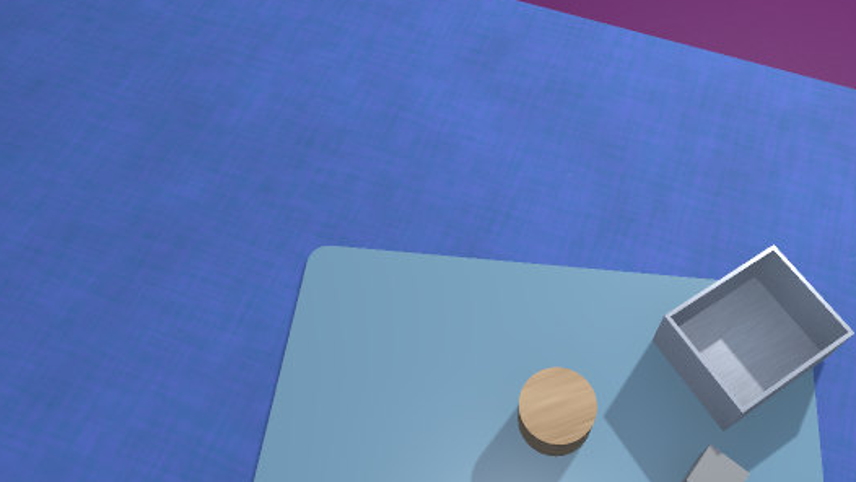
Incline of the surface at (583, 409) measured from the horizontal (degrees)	0°
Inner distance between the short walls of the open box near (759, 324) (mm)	79 mm
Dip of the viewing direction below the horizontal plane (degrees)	62°
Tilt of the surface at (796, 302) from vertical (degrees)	0°
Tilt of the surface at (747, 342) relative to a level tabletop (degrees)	0°
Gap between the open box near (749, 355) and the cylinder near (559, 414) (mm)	57 mm
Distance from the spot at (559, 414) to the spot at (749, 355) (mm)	130 mm
